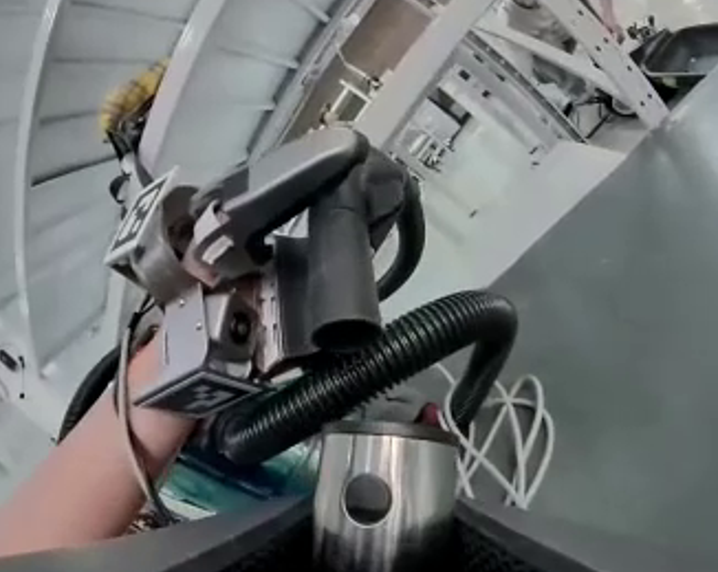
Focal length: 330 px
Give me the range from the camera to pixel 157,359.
roughly 17.0 cm

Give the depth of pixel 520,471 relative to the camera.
roughly 28.3 cm

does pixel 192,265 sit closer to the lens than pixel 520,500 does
yes

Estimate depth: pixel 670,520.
roughly 14.2 cm

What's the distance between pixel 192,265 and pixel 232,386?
roughly 7.1 cm

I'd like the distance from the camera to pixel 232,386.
roughly 17.3 cm

